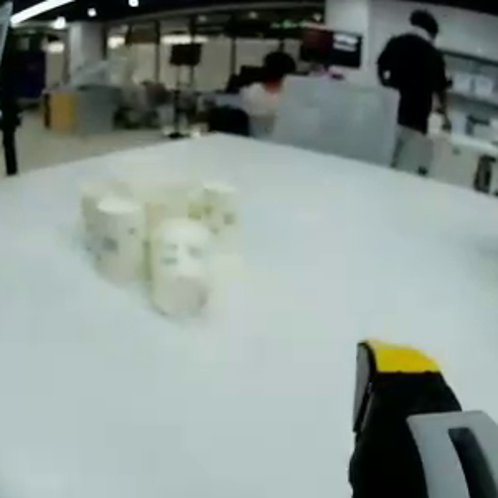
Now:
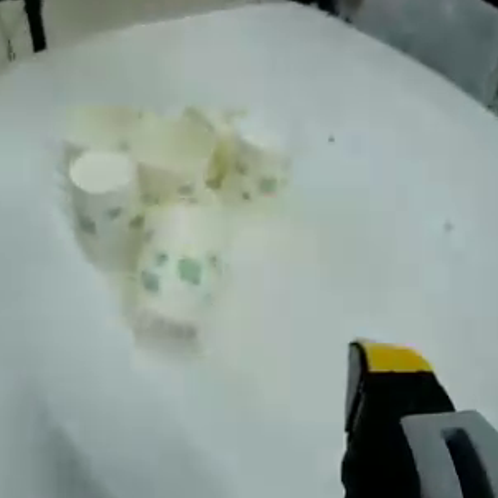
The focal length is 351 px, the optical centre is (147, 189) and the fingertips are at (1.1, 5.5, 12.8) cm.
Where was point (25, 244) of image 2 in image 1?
[49, 275]
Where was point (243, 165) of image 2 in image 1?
[210, 207]
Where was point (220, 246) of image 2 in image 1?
[208, 253]
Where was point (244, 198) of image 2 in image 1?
[213, 232]
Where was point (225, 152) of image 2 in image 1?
[196, 202]
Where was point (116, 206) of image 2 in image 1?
[131, 226]
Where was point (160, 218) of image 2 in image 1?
[165, 228]
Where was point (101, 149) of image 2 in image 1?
[111, 197]
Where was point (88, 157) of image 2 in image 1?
[104, 201]
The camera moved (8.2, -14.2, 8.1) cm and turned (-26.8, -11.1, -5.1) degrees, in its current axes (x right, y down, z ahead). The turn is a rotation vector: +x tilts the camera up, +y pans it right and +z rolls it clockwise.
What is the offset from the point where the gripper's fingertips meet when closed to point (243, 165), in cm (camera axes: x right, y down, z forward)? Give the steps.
Match in image 1: (210, 207)
Lens distortion: small
Corrected for the turn = (210, 207) rotated by (26.8, 11.1, 5.1) degrees = (300, 39)
Disparity in y = 39 − 165 = -126 px
Pixels from centre = 39 − 189 = -150 px
Depth = (focal length × move down − pixels from centre × move ahead) ÷ disparity = (351 × (-14.2) − (-150) × 8.1) ÷ (-126) = (-4984.2 − (-1215)) ÷ (-126) = -3769.2 ÷ (-126) = 29.9 cm
Right of the camera ≈ 8.4 cm
Down from the camera ≈ -2.1 cm
Offset = (right, down, depth) − fingertips = (8.4, -2.1, 29.9) − (1.1, 5.5, 12.8) = (7.3, -7.6, 17.1) cm
Between the fingers? no
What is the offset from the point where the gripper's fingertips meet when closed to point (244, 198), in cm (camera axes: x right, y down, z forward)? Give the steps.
Match in image 1: (213, 232)
Lens distortion: small
Corrected for the turn = (213, 232) rotated by (26.8, 11.1, 5.1) degrees = (297, 70)
Disparity in y = 70 − 198 = -128 px
Pixels from centre = 70 − 189 = -119 px
Depth = (focal length × move down − pixels from centre × move ahead) ÷ disparity = (351 × (-14.2) − (-119) × 8.1) ÷ (-128) = (-4984.2 − (-963.9)) ÷ (-128) = -4020.3 ÷ (-128) = 31.4 cm
Right of the camera ≈ 9.0 cm
Down from the camera ≈ 0.8 cm
Offset = (right, down, depth) − fingertips = (9.0, 0.8, 31.4) − (1.1, 5.5, 12.8) = (7.9, -4.7, 18.6) cm
Between the fingers? no
